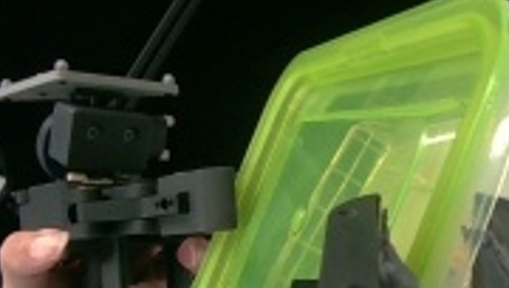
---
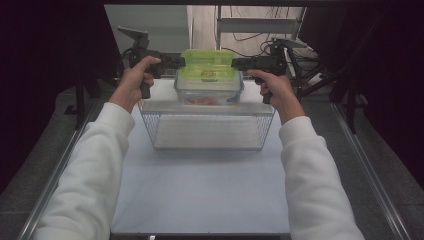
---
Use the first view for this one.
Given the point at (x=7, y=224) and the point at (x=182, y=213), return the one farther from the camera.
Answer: point at (x=7, y=224)
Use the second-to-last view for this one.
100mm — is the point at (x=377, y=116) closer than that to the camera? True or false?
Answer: false
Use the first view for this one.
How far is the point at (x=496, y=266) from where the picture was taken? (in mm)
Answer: 83
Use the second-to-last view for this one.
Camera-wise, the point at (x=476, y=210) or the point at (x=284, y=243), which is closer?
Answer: point at (x=476, y=210)
